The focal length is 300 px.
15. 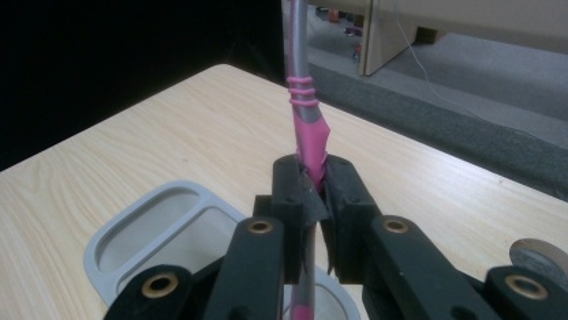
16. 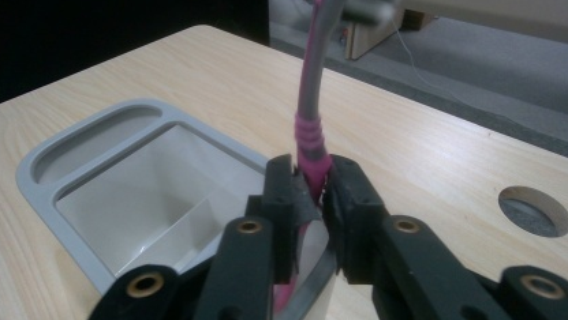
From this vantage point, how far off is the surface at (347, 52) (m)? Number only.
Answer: 1.697
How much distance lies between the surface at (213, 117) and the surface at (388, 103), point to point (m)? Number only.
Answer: 0.205
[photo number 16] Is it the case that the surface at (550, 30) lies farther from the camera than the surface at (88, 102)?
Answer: yes
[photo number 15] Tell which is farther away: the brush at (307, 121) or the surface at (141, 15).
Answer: surface at (141, 15)
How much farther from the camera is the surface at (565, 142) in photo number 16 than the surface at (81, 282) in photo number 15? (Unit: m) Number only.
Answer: 0.959
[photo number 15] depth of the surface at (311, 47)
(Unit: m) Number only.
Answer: 2.055
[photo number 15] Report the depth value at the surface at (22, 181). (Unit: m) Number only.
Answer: 0.372
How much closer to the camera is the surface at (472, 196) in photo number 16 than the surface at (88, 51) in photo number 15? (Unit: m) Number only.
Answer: 0.438
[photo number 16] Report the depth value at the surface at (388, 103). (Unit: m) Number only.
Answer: 0.351
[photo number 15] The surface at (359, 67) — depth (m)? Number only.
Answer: 1.733
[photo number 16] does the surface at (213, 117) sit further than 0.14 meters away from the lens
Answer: yes
